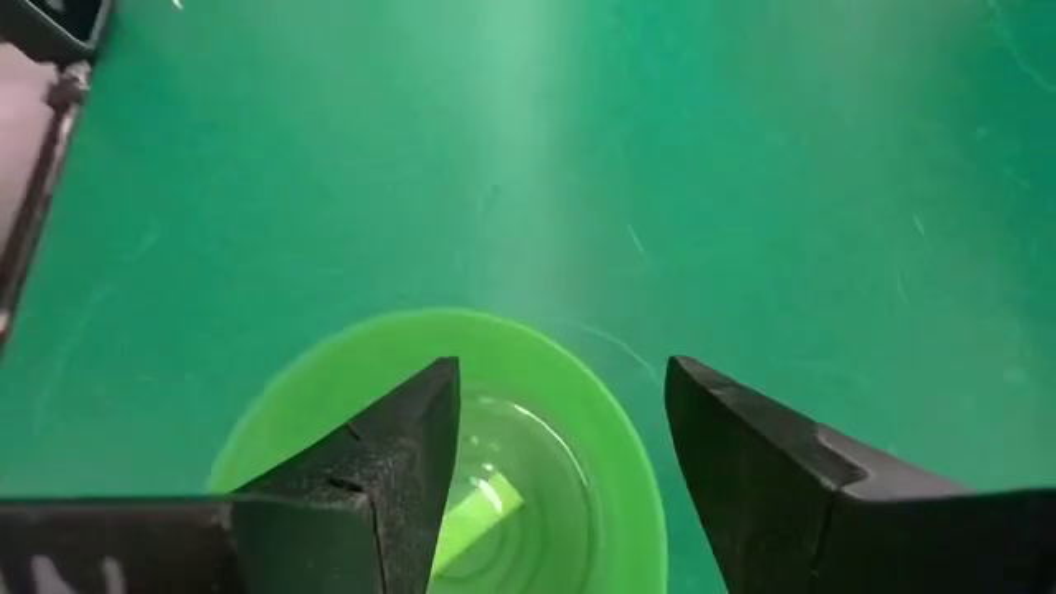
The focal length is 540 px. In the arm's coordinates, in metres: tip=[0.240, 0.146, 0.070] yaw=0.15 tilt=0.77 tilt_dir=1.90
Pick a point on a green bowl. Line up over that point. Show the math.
Green bowl: pixel (545, 479)
Going straight down, the gripper lands at: (602, 446)
Error right in the picture: about -0.021 m
Error up in the picture: about -0.011 m
Picture right, in the arm's axes = (cos(yaw), sin(yaw)) = (cos(0.15), sin(0.15)) = (0.989, 0.149)
Picture up, in the arm's axes = (-sin(yaw), cos(yaw)) = (-0.149, 0.989)
Move = error right * picture right + error up * picture up = -0.021 * (0.989, 0.149) + (-0.011) * (-0.149, 0.989) = (-0.019, -0.014) m
Goal = tip + move = (0.240, 0.146) + (-0.019, -0.014) = (0.221, 0.132) m
Distance to move = sqrt((-0.019)^2 + (-0.014)^2) = 0.024 m
Lined up already (within 0.02 m)? 0.024 >= 0.02, so no
